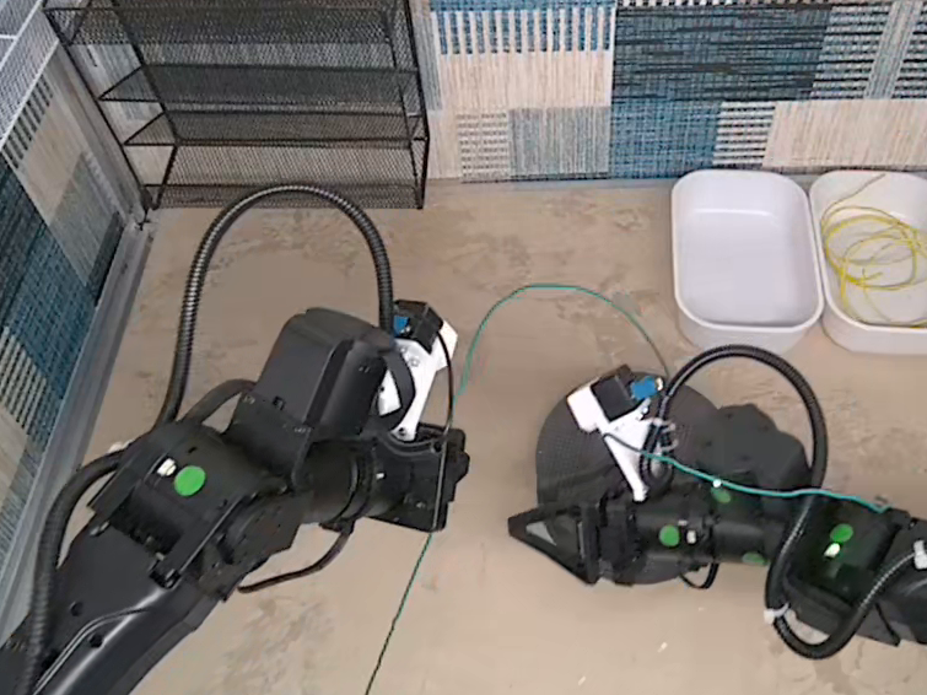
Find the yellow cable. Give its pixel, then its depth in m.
(889, 271), 1.138 m
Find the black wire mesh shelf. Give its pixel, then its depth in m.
(227, 69), 1.127 m
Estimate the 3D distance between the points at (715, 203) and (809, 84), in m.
0.20
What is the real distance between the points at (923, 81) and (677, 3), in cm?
34.6
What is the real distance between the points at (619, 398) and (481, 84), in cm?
59.8
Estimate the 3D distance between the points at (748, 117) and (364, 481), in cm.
82.4
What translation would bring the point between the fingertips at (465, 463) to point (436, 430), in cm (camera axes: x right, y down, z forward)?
-1.1, -4.1, -9.3
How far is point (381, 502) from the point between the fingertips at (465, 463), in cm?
12.6
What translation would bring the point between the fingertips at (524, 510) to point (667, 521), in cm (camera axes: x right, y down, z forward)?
10.4, -1.0, -7.2
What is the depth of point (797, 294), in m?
1.11
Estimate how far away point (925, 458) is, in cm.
98.8
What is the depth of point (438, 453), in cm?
60.0
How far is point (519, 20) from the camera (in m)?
1.09
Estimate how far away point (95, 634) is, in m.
0.42
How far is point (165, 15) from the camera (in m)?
1.07
